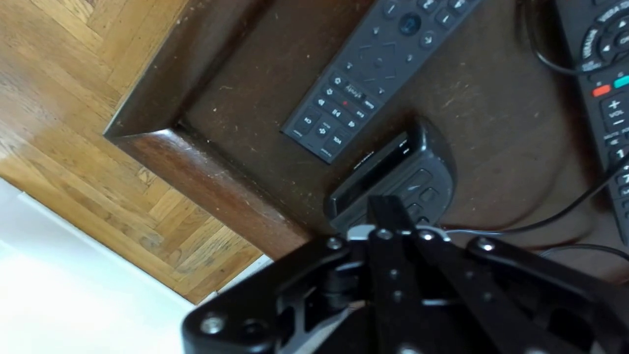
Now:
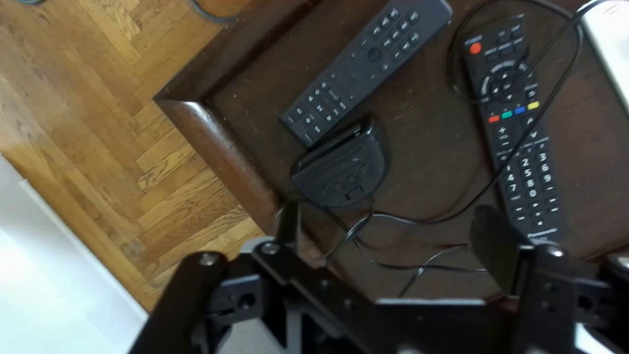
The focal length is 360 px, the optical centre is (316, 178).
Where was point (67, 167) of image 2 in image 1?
[61, 173]
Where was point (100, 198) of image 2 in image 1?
[105, 198]
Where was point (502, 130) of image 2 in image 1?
[614, 104]
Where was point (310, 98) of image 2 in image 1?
[321, 101]
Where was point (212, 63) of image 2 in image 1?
[171, 75]
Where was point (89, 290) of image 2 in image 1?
[119, 288]
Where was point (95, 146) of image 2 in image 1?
[83, 146]
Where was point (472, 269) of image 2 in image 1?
hidden
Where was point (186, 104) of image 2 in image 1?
[152, 135]
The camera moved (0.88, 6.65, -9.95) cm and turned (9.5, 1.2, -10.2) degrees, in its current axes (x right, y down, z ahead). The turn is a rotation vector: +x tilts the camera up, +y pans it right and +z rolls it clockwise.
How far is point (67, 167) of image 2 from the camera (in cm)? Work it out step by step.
Match in image 1: (61, 173)
Lens distortion: small
With the camera's turn undone = (61, 173) rotated by (-9.5, -1.2, 10.2) degrees = (49, 186)
Parallax in y = 186 - 167 = 19 px
Pixels from centre = 186 - 178 = 8 px
Depth = (focal length * move down - pixels from centre * move ahead) / parallax = (360 * 6.65 - 8 * (-9.95)) / 19 = (2394 - (-79.6)) / 19 = 2473.6 / 19 = 130.2 cm
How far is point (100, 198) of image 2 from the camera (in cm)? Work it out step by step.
Match in image 1: (105, 198)
Lens distortion: small
With the camera's turn undone = (105, 198) rotated by (-9.5, -1.2, 10.2) degrees = (86, 219)
Parallax in y = 219 - 198 = 21 px
Pixels from centre = 219 - 178 = 41 px
Depth = (focal length * move down - pixels from centre * move ahead) / parallax = (360 * 6.65 - 41 * (-9.95)) / 21 = (2394 - (-407.95)) / 21 = 2801.95 / 21 = 133.4 cm
